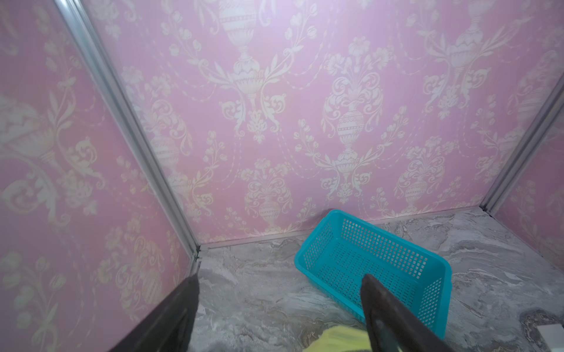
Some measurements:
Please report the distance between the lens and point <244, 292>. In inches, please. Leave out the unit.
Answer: 24.6
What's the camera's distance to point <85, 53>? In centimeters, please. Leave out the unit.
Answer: 41.4
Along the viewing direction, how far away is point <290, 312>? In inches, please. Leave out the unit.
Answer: 22.3
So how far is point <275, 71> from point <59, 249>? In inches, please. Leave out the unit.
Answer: 21.3
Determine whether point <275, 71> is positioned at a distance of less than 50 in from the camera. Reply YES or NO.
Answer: YES
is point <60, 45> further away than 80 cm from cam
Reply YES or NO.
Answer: NO
